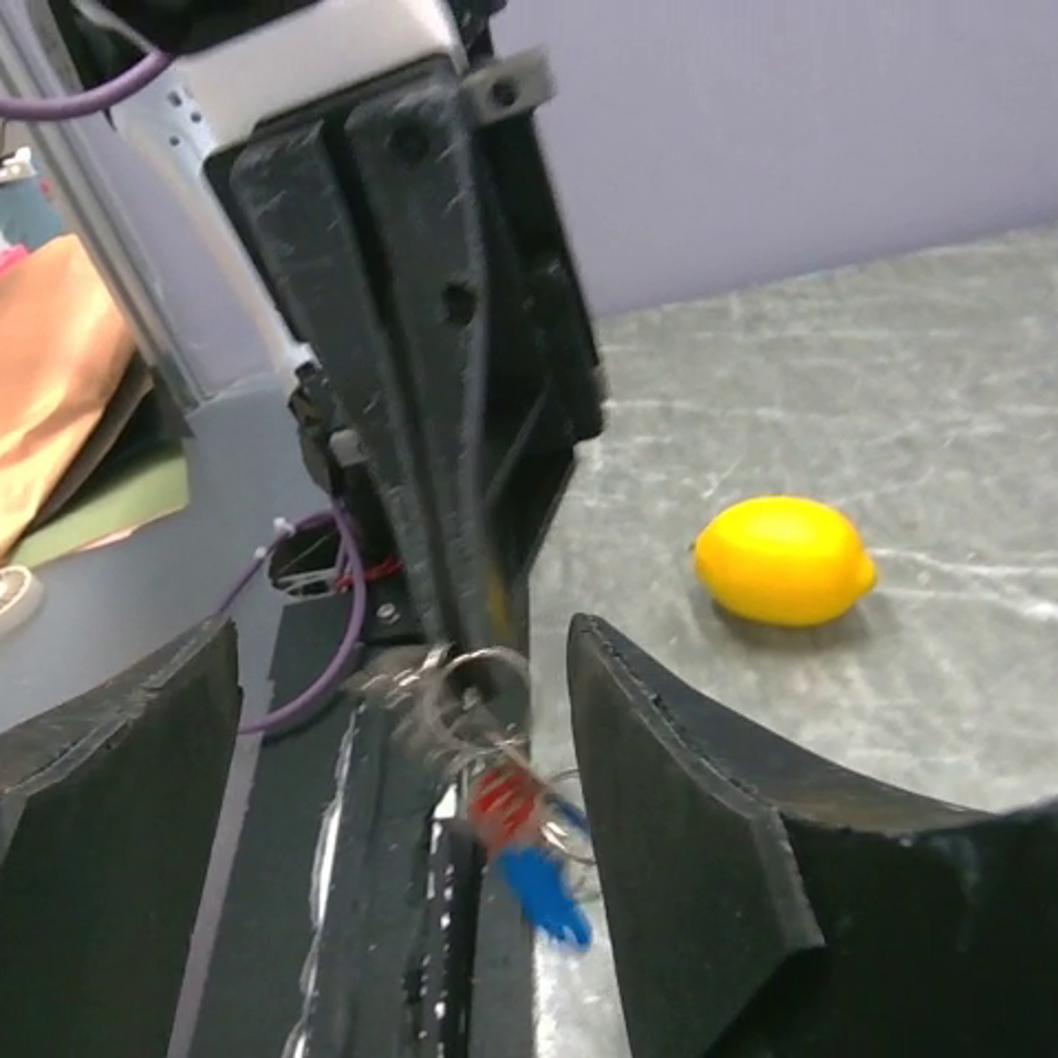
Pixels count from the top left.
Going by the picture, should the yellow lemon be shifted right or left to make it less off-centre?
a. right
b. left
Answer:
b
Horizontally in the camera view, the space between the yellow lemon and the red key seen at [501, 801] lies on which side of the yellow lemon, left or right?
a. left
b. right
Answer:
a
With focus locked on the yellow lemon, does the red key seen at [501, 801] sit in front of the focus or behind the focus?
a. in front of the focus
b. behind the focus
Answer:
a
If a grayscale depth render shows close things white and distant things black, which would be blacker, the yellow lemon or the red key seen at [501, 801]?
a. the red key
b. the yellow lemon
Answer:
b
